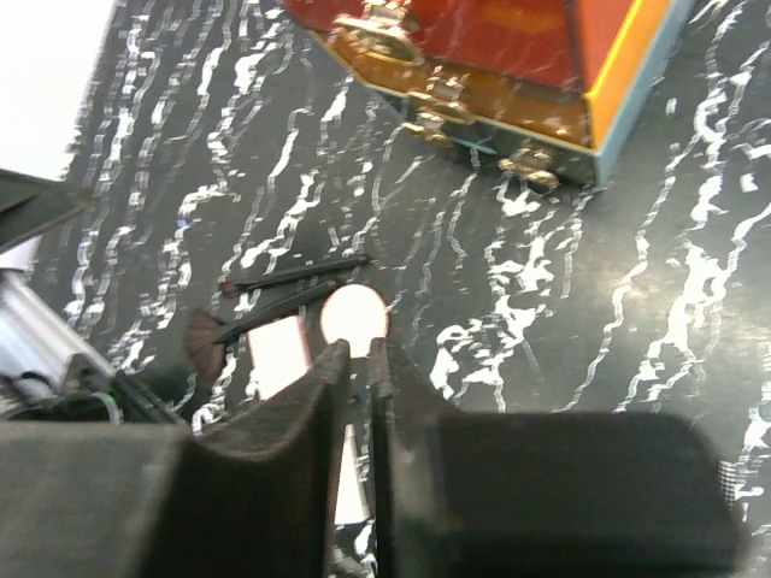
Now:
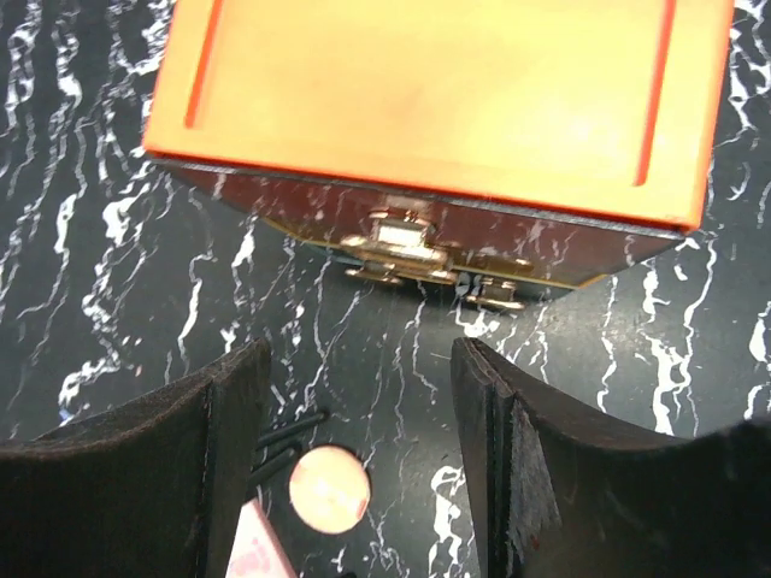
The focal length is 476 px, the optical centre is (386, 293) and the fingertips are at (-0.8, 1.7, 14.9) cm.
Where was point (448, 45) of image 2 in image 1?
out of view
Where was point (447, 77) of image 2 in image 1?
out of view
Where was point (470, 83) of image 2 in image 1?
out of view
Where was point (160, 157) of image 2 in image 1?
out of view
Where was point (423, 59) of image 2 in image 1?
out of view
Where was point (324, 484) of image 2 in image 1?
[349, 314]
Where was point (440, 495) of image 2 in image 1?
[444, 349]
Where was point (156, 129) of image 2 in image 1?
out of view
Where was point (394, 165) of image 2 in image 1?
out of view
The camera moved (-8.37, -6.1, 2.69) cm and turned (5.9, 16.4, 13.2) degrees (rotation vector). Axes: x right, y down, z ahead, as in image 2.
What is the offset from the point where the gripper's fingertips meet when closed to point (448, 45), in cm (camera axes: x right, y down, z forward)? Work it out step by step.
Same point in image 1: out of view, so can't triangulate
Depth ≈ 13.6 cm
Right of the camera = (x - centre x) × depth / focal length = (448 - 386) × 13.6 / 476 = 1.8 cm
Down from the camera = (y - centre y) × depth / focal length = (45 - 293) × 13.6 / 476 = -7.1 cm
From the fingertips = (right, down, depth) - fingertips = (1.8, -7.1, 13.6) - (-0.8, 1.7, 14.9) = (2.6, -8.8, -1.3) cm
If I closed now, would that point be between the fingertips? no
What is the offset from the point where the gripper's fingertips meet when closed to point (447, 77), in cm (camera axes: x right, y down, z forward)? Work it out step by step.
Same point in image 1: out of view, so can't triangulate
Depth ≈ 13.5 cm
Right of the camera = (x - centre x) × depth / focal length = (447 - 386) × 13.5 / 476 = 1.7 cm
Down from the camera = (y - centre y) × depth / focal length = (77 - 293) × 13.5 / 476 = -6.1 cm
From the fingertips = (right, down, depth) - fingertips = (1.7, -6.1, 13.5) - (-0.8, 1.7, 14.9) = (2.5, -7.8, -1.4) cm
If I closed now, would that point be between the fingertips? no
